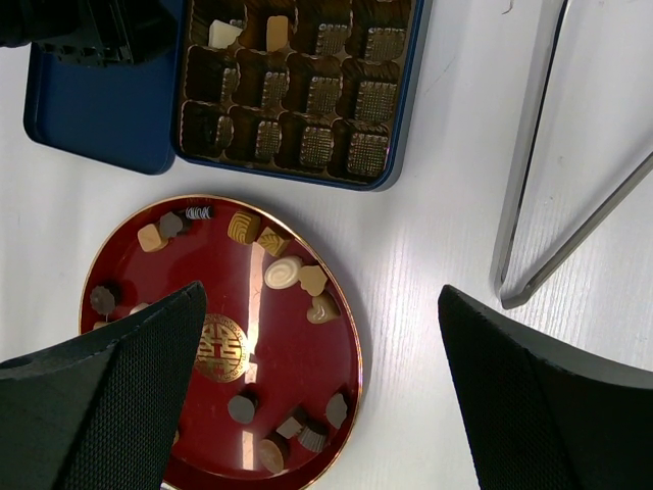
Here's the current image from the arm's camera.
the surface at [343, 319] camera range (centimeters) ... 35.1
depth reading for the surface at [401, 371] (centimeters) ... 34.7
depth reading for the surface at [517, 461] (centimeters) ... 8.8
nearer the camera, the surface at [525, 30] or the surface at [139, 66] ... surface at [525, 30]
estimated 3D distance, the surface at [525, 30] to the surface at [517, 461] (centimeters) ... 30.8
